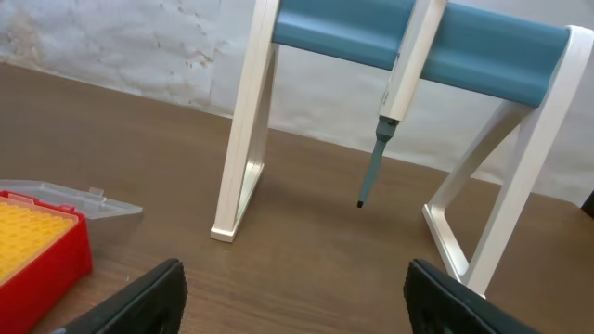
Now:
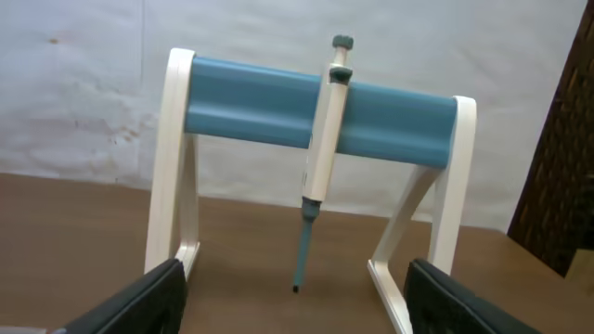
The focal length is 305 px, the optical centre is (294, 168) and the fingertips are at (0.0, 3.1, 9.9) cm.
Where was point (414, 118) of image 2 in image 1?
[514, 47]
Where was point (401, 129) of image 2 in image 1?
[496, 59]
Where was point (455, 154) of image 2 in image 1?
[554, 91]
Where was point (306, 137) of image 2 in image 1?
[391, 58]
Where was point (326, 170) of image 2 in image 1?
[409, 91]
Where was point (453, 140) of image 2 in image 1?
[555, 76]
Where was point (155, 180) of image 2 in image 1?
[240, 92]
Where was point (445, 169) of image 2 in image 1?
[537, 108]
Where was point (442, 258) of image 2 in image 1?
[507, 213]
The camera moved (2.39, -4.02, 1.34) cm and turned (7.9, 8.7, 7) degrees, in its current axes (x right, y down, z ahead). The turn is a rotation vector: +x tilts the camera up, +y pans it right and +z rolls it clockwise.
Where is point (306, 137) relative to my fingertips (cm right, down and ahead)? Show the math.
Same point in image 1: (391, 58)
Lens distortion: small
Without the rotation = (391, 58) rotated by (-7.9, -8.7, -7) degrees = (329, 99)
Parallax in y = 99 - 137 = -38 px
Pixels from centre = 99 - 168 = -69 px
Depth = (focal length * move down - pixels from centre * move ahead) / parallax = (305 * (-4.02) - (-69) * 1.34) / (-38) = (-1226.1 - (-92.46)) / (-38) = -1133.64 / (-38) = 29.8 cm
Right of the camera = (x - centre x) * depth / focal length = (306 - 294) * 29.8 / 305 = 1.2 cm
Down from the camera = (y - centre y) * depth / focal length = (137 - 168) * 29.8 / 305 = -3.0 cm
From the fingertips = (right, down, depth) - fingertips = (1.2, -3.0, 29.8) - (0.0, 3.1, 9.9) = (1.2, -6.1, 19.9) cm
Between the fingers? no
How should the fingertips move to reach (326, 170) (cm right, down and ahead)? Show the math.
Same point in image 1: (409, 91)
Lens distortion: small
Without the rotation = (409, 91) rotated by (-7.9, -8.7, -7) degrees = (349, 127)
Parallax in y = 127 - 170 = -43 px
Pixels from centre = 127 - 168 = -41 px
Depth = (focal length * move down - pixels from centre * move ahead) / parallax = (305 * (-4.02) - (-41) * 1.34) / (-43) = (-1226.1 - (-54.94)) / (-43) = -1171.16 / (-43) = 27.2 cm
Right of the camera = (x - centre x) * depth / focal length = (326 - 294) * 27.2 / 305 = 2.9 cm
Down from the camera = (y - centre y) * depth / focal length = (170 - 168) * 27.2 / 305 = 0.2 cm
From the fingertips = (right, down, depth) - fingertips = (2.9, 0.2, 27.2) - (0.0, 3.1, 9.9) = (2.9, -2.9, 17.3) cm
Between the fingers? no
